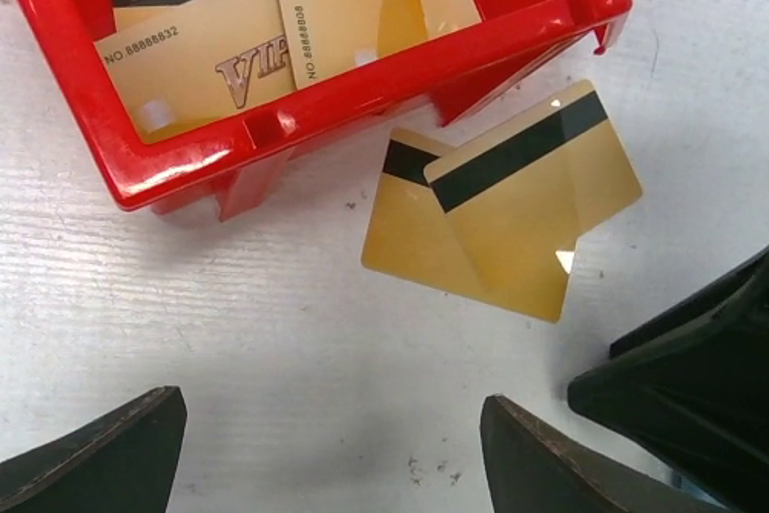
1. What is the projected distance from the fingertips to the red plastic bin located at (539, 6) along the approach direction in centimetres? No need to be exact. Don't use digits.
eight centimetres
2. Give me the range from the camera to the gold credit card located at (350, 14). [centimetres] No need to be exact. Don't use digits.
twenty centimetres
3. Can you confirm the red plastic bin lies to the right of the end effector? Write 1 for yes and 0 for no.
1
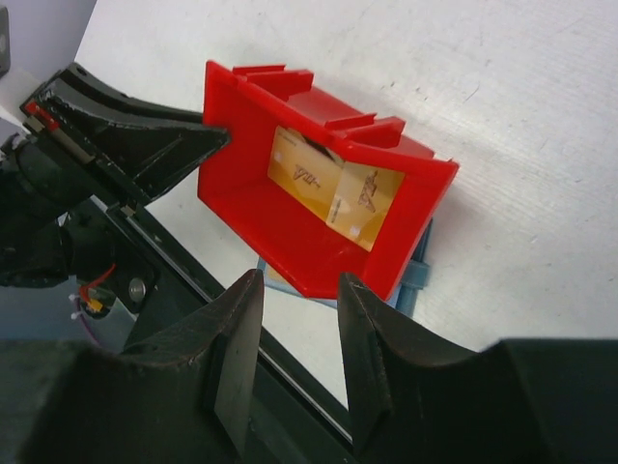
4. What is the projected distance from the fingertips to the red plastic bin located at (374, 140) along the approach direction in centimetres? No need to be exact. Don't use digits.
eleven centimetres
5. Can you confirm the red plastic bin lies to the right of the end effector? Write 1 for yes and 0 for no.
1
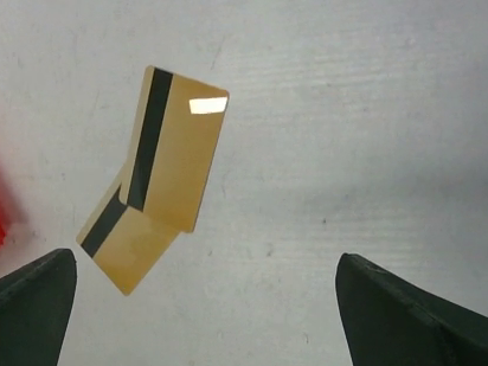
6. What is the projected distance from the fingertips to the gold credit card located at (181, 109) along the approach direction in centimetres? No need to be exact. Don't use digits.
twelve centimetres
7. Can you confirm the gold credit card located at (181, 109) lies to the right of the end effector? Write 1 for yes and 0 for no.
0
